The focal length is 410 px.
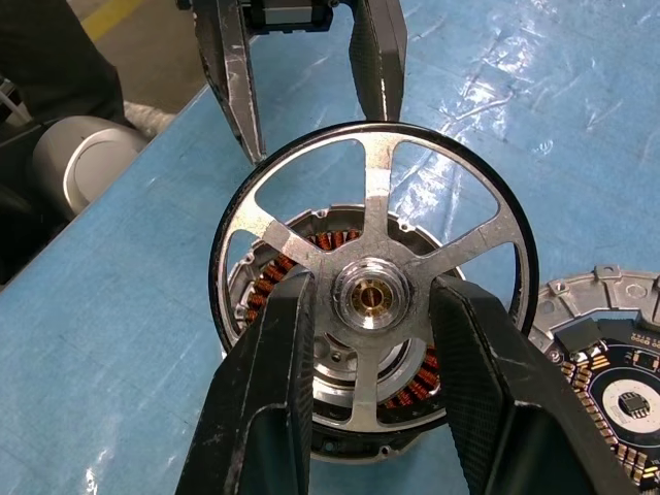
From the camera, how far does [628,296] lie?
0.140m

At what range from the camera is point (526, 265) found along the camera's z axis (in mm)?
95

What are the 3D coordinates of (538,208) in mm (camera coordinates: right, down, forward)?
(113, -22, 214)

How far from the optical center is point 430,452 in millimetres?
164

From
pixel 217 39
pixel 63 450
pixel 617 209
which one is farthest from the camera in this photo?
pixel 617 209

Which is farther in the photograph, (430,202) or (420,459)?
(430,202)

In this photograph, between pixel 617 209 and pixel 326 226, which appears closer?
pixel 326 226

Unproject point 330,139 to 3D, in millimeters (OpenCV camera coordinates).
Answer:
(1, -25, 93)

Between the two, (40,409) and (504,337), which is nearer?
(504,337)

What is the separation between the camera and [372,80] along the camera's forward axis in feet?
0.429

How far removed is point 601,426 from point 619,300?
0.043 metres

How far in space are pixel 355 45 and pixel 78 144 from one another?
0.244 metres

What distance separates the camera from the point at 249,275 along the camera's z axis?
154 millimetres

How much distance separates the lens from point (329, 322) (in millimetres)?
99

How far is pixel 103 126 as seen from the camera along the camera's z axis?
0.313m

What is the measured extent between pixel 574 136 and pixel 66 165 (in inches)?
13.27

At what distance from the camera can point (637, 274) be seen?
5.64 inches

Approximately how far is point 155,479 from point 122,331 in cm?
6.0

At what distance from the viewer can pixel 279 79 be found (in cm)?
23.6

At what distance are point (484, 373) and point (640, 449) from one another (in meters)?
0.094

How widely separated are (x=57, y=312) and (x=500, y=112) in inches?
9.94

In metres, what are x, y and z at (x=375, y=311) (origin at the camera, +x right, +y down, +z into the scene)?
(0.012, 0.015, 0.097)

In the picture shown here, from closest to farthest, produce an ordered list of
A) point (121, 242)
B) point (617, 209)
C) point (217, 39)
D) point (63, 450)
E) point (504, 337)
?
point (504, 337) → point (217, 39) → point (63, 450) → point (121, 242) → point (617, 209)
